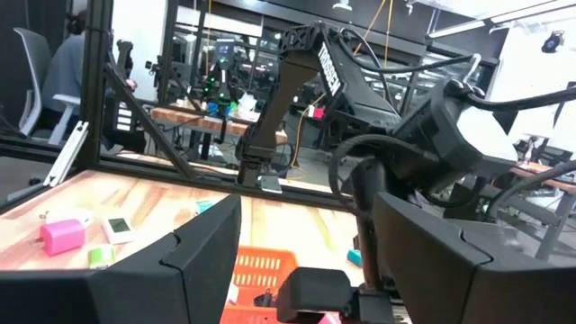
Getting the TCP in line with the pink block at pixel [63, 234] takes 30 cm left and 17 cm down.
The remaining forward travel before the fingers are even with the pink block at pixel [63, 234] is 22 cm.
